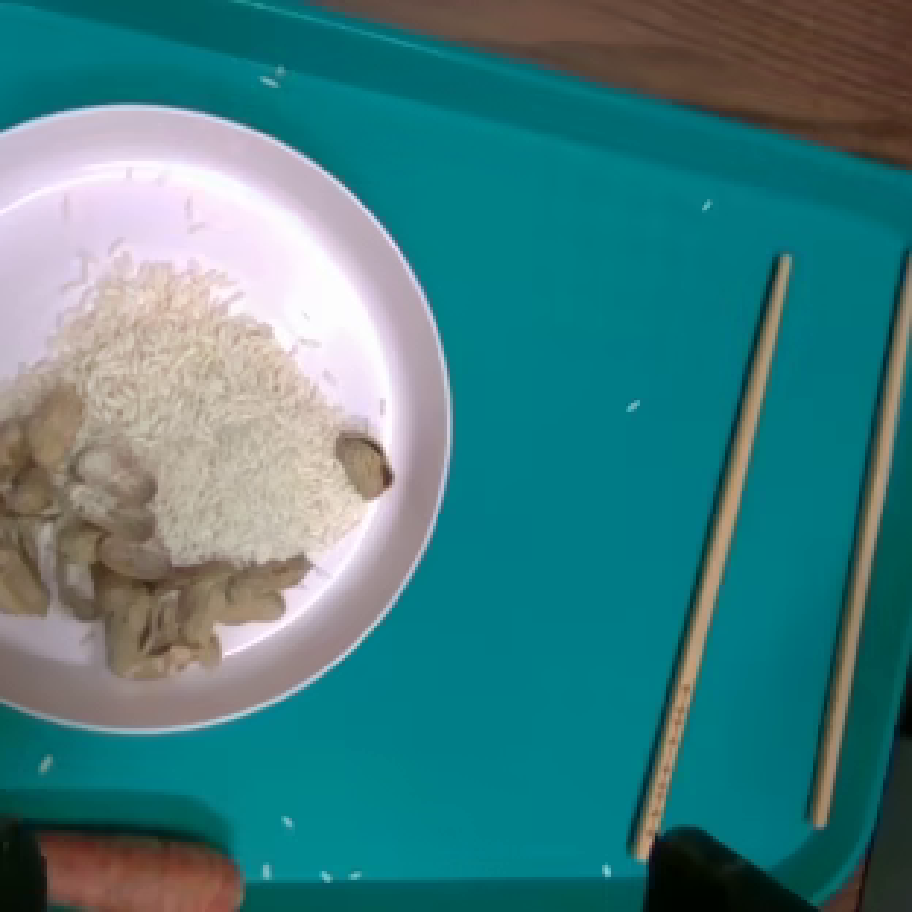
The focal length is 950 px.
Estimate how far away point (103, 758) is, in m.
0.312
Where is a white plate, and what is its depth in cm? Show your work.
Location: (147, 179)
Edges: (133, 106), (133, 729)
Span in pixels = 729 − 106 = 623 px
True span ≈ 18.5 cm
Distance = focal length × true span ÷ span in pixels = 950 × 18.5 ÷ 623 = 28.2 cm
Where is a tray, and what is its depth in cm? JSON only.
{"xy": [419, 799], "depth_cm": 34.8}
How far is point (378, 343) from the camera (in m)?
0.310
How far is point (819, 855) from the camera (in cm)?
39.9
